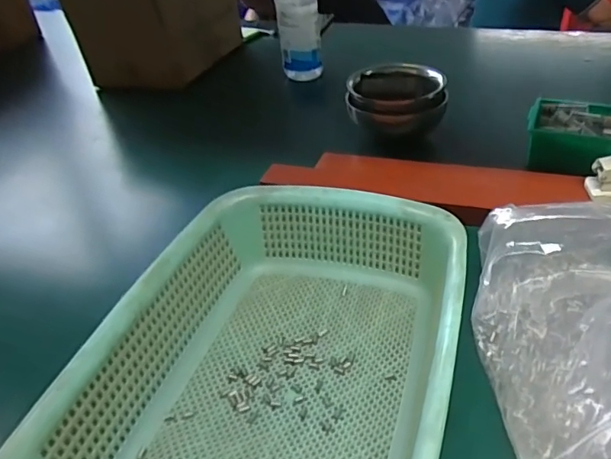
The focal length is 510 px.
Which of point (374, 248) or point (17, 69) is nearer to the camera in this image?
point (374, 248)

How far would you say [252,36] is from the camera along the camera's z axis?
101.1 centimetres

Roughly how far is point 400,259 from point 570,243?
141mm

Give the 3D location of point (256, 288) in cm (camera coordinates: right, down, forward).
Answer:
(-4.0, 5.1, 45.8)

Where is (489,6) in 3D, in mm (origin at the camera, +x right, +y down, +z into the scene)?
(752, -910, 1983)

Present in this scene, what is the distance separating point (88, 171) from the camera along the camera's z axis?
146.6 centimetres

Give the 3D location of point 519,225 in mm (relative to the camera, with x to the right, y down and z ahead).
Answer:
(176, -3, 397)

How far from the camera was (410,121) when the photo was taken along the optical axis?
640 millimetres

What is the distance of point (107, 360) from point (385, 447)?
0.606ft

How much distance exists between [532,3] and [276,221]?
6.496 ft

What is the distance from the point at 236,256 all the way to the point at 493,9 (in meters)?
1.973

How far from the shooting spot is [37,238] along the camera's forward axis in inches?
55.53

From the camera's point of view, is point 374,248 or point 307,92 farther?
point 307,92

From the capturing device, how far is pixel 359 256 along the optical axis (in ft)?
1.483

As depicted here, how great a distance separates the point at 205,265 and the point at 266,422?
133 millimetres

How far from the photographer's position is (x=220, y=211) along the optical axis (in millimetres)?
436

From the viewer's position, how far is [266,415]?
366 mm

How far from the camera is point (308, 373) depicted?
38.9cm

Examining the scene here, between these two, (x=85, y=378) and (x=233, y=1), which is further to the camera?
(x=233, y=1)

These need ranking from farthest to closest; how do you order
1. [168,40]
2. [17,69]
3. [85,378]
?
[17,69]
[168,40]
[85,378]

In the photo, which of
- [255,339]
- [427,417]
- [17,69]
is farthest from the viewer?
[17,69]

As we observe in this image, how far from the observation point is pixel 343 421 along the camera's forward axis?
35.3 cm

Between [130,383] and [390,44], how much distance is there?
0.734 metres
